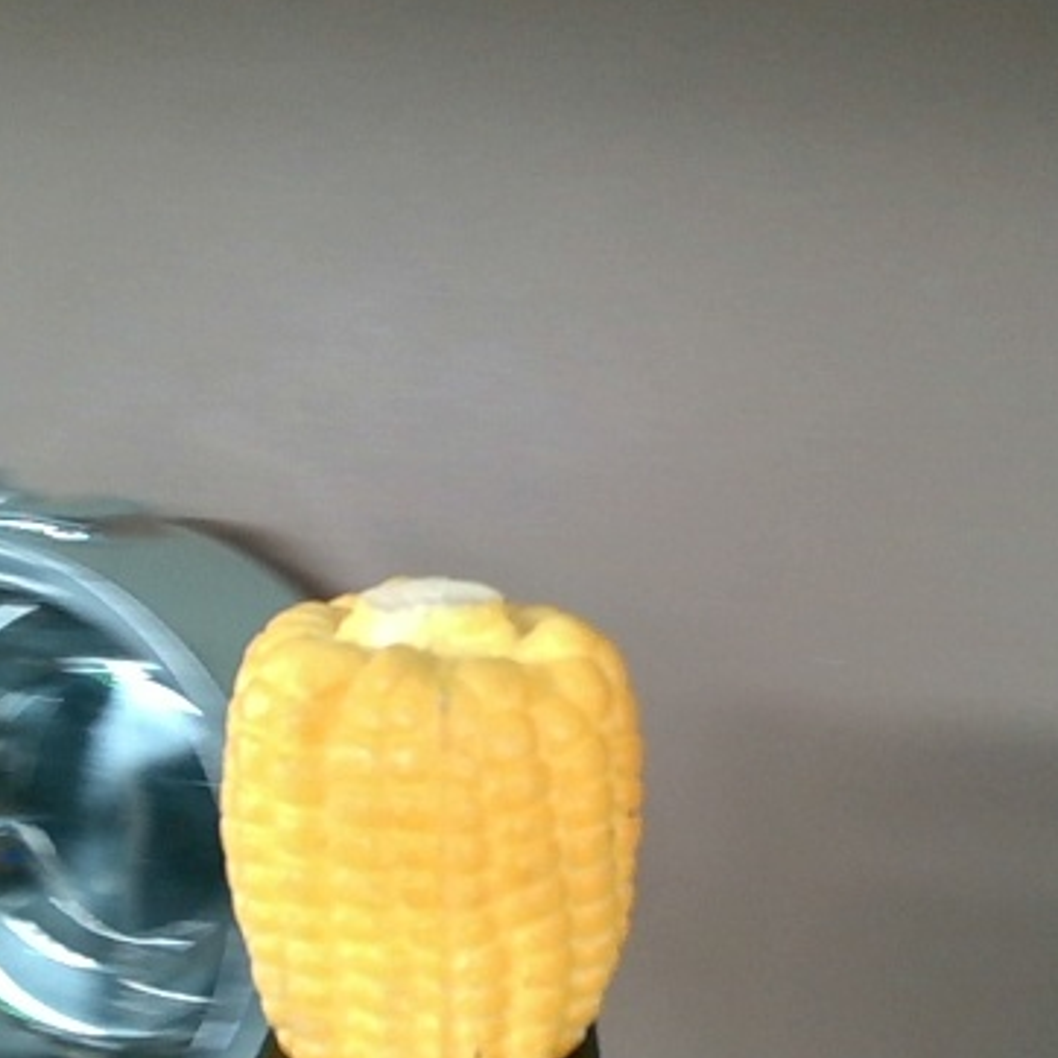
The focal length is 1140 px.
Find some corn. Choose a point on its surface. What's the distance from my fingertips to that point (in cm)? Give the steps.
Where the fingertips would meet: pixel (444, 1056), depth ≈ 16.4 cm
Corn: pixel (431, 793), depth ≈ 11.2 cm
Ahead = object depth − fingertip depth = 11.2 − 16.4 = -5.2 cm
Right of the fingertips ≈ 0.2 cm
Down from the fingertips ≈ -4.5 cm
Total distance = √(ahead² + right² + down²) = √((-5.2)² + 0.2² + (-4.5)²) = 6.9 cm
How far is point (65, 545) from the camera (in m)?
0.373
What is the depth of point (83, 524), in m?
0.391
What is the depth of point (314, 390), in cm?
47.3
